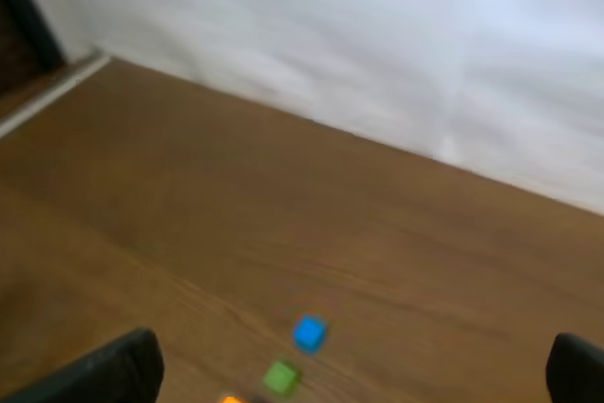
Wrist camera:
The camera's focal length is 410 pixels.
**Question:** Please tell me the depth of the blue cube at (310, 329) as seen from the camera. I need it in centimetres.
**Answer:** 45.6 centimetres

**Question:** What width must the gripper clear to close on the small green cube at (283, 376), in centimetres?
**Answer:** 3.2 centimetres

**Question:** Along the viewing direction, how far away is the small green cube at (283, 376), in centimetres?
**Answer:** 41.2 centimetres

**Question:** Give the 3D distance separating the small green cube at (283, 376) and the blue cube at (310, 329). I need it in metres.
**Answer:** 0.062 metres

